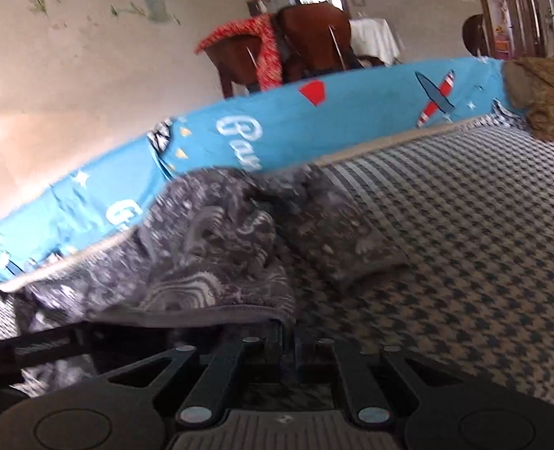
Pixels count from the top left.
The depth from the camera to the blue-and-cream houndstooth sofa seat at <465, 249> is 0.31m.
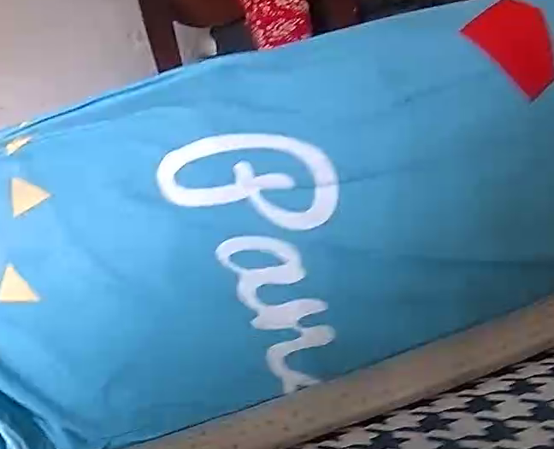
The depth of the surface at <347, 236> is 0.32m.
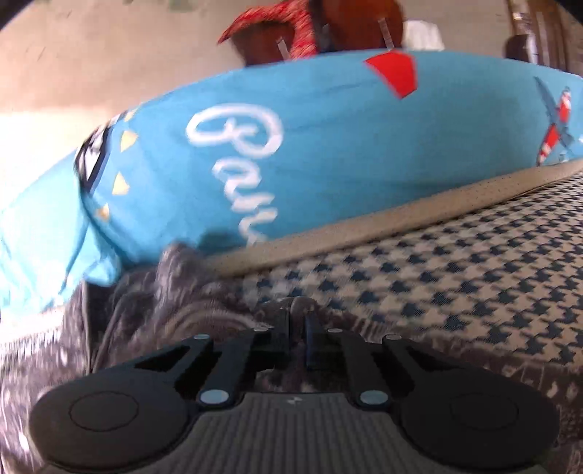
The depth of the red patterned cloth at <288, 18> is 0.72m.
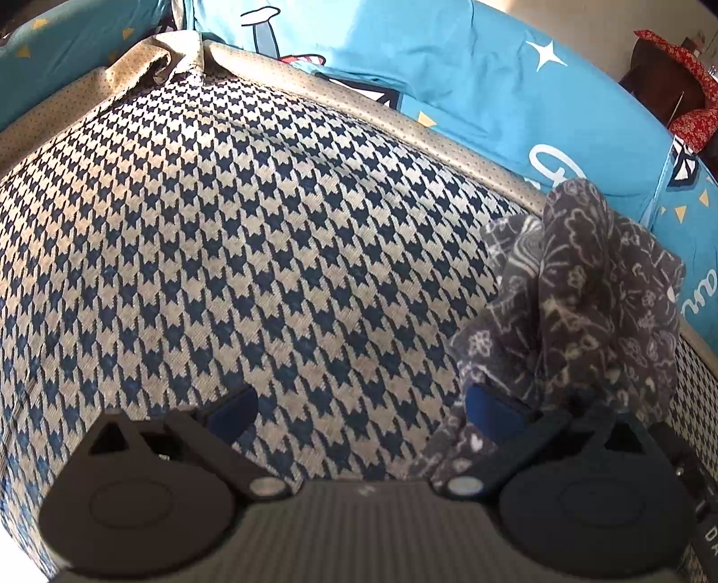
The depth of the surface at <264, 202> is 0.24m.
